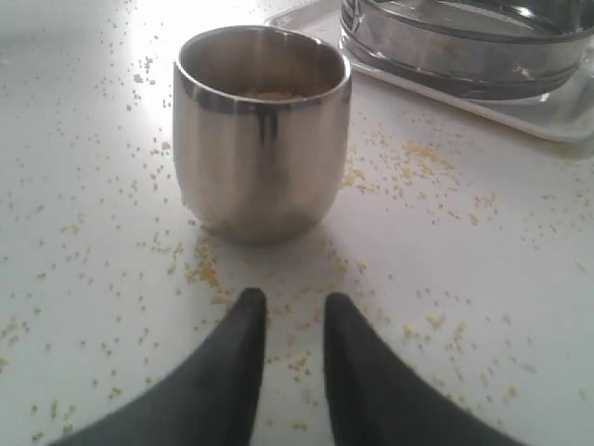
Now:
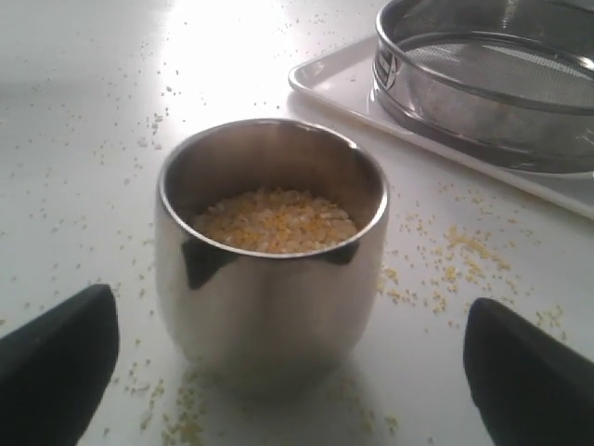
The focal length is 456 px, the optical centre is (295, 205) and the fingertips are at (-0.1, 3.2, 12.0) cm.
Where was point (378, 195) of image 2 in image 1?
[342, 74]
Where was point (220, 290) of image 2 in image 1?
[229, 137]
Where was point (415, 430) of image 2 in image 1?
[379, 270]
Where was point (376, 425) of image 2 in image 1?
[349, 267]
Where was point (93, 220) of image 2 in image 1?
[104, 137]
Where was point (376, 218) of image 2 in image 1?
[342, 82]
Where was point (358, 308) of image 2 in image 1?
[332, 164]
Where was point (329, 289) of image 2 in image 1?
[310, 138]
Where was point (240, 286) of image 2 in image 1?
[243, 131]
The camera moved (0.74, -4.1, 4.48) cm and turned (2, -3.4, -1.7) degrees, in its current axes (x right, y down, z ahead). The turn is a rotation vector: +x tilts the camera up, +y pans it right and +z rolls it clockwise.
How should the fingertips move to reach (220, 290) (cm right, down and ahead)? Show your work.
Same point in image 1: (229, 137)
Lens distortion: small
With the camera's turn undone = (229, 137) rotated by (-2, 3.4, 1.7) degrees = (258, 152)
Disparity in y = 152 - 290 = -138 px
Pixels from centre = 152 - 205 = -53 px
Depth = (focal length · move down - pixels from centre · move ahead) / disparity = (456 · (-4.1) - (-53) · 4.48) / (-138) = (-1869.6 - (-237.44)) / (-138) = -1632.16 / (-138) = 11.8 cm
Right of the camera = (x - centre x) · depth / focal length = (220 - 295) · 11.8 / 456 = -1.9 cm
Down from the camera = (y - centre y) · depth / focal length = (290 - 205) · 11.8 / 456 = 2.2 cm
From the fingertips = (right, down, depth) - fingertips = (-1.9, 2.2, 11.8) - (-0.1, 3.2, 12.0) = (-1.8, -1.0, -0.2) cm
Is that point where the fingertips would close? yes
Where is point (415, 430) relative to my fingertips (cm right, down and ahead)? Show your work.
Same point in image 1: (379, 270)
Lens distortion: small
With the camera's turn undone = (379, 270) rotated by (-2, 3.4, 1.7) degrees = (406, 290)
Disparity in y = 290 - 430 = -140 px
Pixels from centre = 290 - 205 = 85 px
Depth = (focal length · move down - pixels from centre · move ahead) / disparity = (456 · (-4.1) - 85 · 4.48) / (-140) = (-1869.6 - 380.8) / (-140) = -2250.4 / (-140) = 16.1 cm
Right of the camera = (x - centre x) · depth / focal length = (415 - 295) · 16.1 / 456 = 4.2 cm
Down from the camera = (y - centre y) · depth / focal length = (430 - 205) · 16.1 / 456 = 7.9 cm
From the fingertips = (right, down, depth) - fingertips = (4.2, 7.9, 16.1) - (-0.1, 3.2, 12.0) = (4.3, 4.7, 4.1) cm
Is that point where the fingertips would close? no
